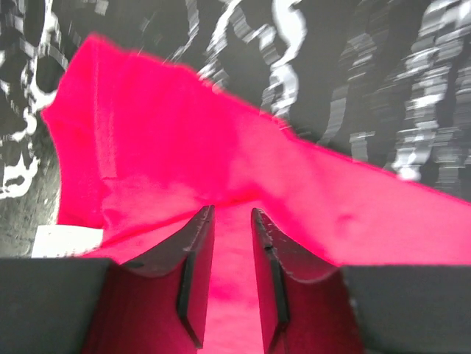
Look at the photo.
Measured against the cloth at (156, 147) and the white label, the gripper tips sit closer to the cloth.
